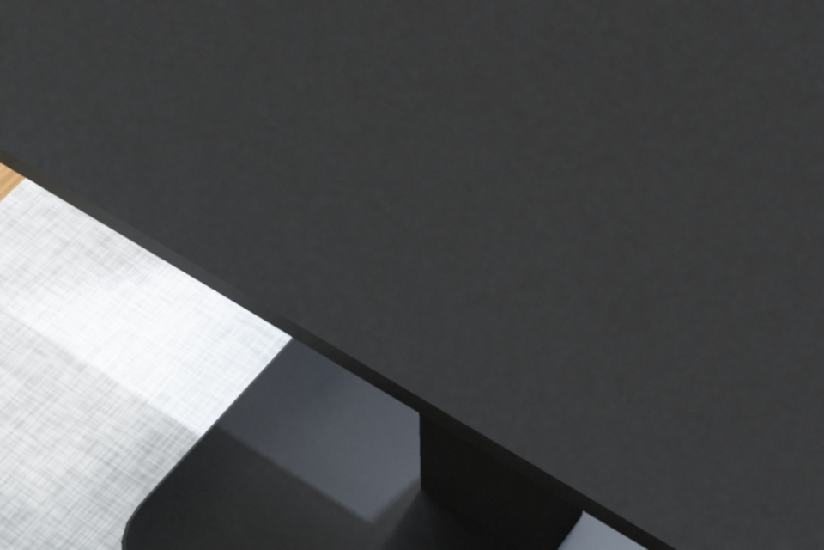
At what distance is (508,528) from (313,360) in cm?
10.9

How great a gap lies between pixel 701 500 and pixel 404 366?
10.8cm

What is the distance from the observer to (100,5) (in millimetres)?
478

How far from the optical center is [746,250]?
1.229 ft

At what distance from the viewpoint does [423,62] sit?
40.1cm

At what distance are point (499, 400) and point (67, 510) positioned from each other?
19.9cm

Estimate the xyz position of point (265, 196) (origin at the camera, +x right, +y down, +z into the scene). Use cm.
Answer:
(-4.5, -2.4, 49.7)

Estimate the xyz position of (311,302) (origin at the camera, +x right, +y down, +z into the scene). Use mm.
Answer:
(-33, 9, 527)

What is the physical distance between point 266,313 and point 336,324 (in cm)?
3.8

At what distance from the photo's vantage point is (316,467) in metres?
0.605

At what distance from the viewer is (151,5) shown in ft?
1.511

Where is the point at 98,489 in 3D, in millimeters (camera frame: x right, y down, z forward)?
(-119, 81, 612)

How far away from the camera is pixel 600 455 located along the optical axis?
1.577 ft

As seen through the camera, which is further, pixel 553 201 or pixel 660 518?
pixel 660 518

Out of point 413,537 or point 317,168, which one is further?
point 413,537

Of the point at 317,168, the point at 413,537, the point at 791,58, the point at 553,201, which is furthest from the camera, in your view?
the point at 413,537

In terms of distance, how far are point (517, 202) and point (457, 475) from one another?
18.0 centimetres

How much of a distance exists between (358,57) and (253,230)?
4.54 inches

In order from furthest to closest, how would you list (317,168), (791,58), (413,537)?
(413,537)
(317,168)
(791,58)

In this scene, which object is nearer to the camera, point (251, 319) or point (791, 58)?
point (791, 58)

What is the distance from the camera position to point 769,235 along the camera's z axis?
0.366 m

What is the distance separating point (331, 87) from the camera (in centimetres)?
43.3

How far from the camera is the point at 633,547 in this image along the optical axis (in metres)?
0.583
